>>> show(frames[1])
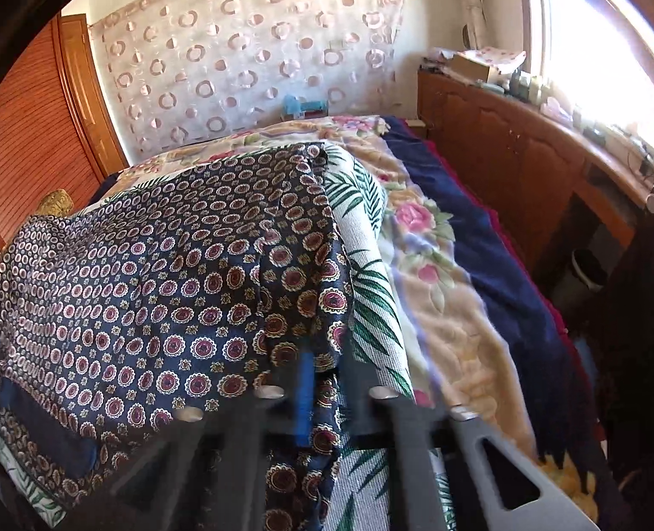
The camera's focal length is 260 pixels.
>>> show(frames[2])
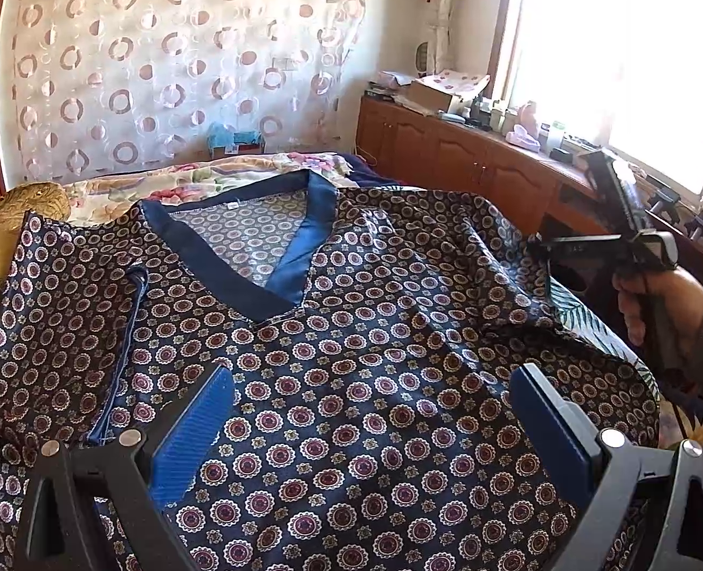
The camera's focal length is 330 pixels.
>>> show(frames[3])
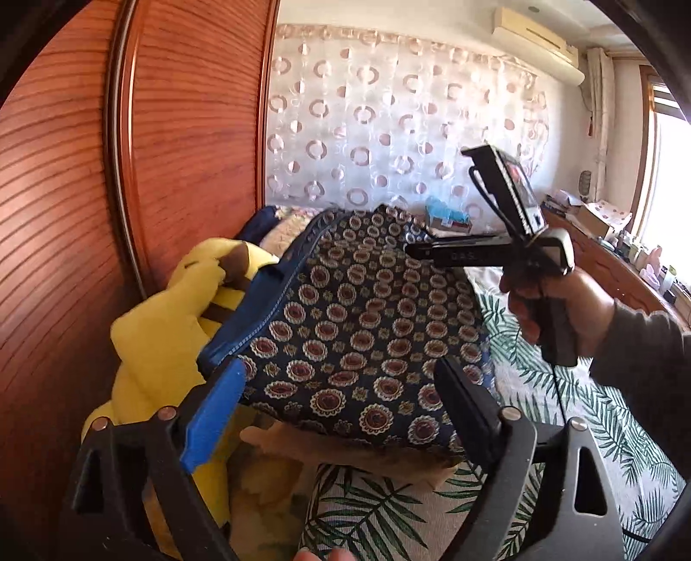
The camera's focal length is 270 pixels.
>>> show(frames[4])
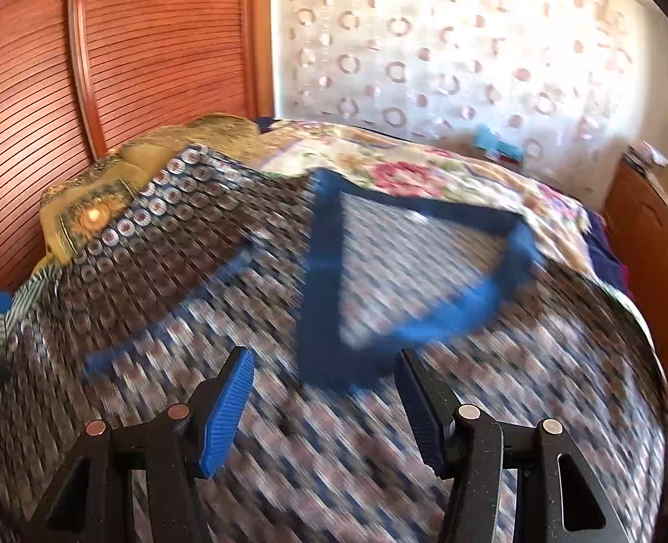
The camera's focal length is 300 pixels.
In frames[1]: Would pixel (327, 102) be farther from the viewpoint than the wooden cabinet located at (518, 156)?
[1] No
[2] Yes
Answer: [2]
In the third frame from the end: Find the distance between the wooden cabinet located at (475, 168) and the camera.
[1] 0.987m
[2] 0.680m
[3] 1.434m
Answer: [3]
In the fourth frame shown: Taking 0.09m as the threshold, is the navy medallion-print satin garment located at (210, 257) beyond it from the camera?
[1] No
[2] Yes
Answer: [2]
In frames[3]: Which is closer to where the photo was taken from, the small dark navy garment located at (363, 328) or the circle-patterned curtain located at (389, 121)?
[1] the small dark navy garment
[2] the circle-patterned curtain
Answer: [1]
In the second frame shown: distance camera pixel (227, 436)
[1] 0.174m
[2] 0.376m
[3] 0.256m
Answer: [1]
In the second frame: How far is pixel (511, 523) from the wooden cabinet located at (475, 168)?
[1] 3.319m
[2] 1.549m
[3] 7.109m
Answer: [2]
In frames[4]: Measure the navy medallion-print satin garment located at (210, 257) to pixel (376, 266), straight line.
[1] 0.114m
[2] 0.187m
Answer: [1]
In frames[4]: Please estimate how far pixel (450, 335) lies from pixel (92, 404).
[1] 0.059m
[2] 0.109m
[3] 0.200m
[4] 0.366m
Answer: [3]
